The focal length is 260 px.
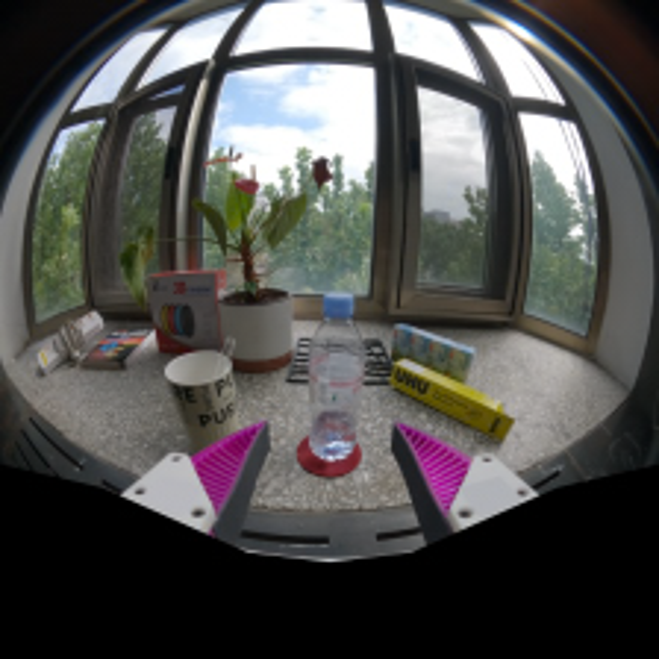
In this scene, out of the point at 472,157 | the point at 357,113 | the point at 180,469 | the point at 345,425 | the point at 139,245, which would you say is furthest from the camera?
the point at 472,157

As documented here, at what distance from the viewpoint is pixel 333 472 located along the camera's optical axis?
293 mm

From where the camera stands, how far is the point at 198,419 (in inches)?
10.30

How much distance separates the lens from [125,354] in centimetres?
50.8

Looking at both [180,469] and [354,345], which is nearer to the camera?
[180,469]

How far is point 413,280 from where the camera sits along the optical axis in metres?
0.810

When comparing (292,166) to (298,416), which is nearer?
(298,416)

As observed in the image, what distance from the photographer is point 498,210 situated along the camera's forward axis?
0.794 metres

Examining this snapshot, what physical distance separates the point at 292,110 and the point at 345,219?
483 mm

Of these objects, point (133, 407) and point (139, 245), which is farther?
point (139, 245)

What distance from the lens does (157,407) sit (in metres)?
0.379

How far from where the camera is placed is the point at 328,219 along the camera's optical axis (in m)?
0.829

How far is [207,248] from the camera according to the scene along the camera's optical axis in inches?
32.94

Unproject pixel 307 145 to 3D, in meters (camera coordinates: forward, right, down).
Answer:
(0.723, -0.078, -0.634)

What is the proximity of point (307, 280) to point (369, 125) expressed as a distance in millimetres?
642

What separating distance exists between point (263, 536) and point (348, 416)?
0.577 ft

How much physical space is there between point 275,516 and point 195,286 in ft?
1.666

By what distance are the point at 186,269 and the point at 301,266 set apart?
0.433 meters

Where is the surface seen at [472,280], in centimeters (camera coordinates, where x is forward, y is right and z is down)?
(91.9, 57.8, -19.4)

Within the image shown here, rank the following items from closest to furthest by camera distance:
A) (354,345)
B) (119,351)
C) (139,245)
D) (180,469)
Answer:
1. (180,469)
2. (354,345)
3. (139,245)
4. (119,351)

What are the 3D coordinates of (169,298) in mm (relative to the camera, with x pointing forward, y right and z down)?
(547, -399, -75)

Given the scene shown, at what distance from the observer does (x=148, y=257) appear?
53.4 centimetres

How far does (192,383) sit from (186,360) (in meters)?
0.077
